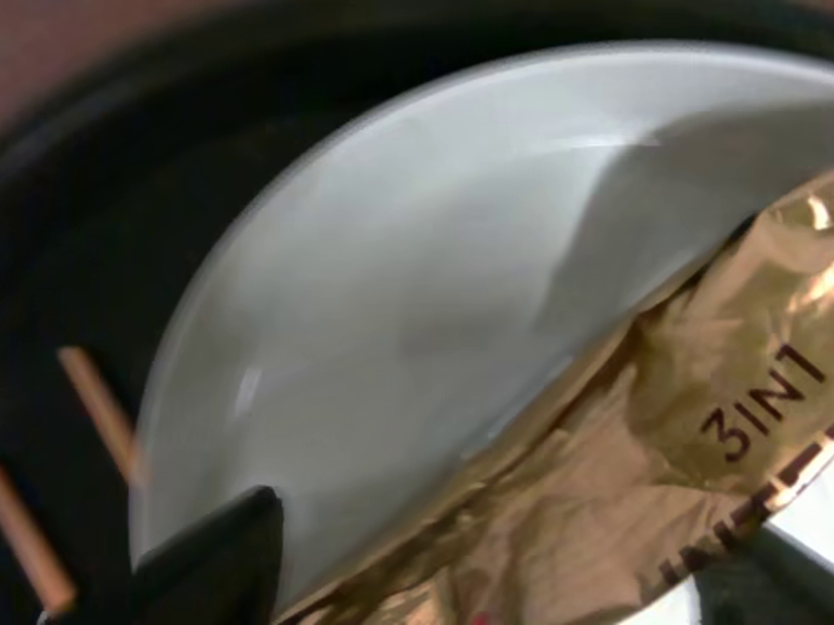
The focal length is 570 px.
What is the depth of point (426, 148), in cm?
9.8
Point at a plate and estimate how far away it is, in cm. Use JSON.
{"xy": [447, 245], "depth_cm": 11.0}
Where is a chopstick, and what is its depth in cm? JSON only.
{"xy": [46, 573], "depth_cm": 14.9}
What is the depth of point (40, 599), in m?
0.15
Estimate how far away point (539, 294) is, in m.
0.11
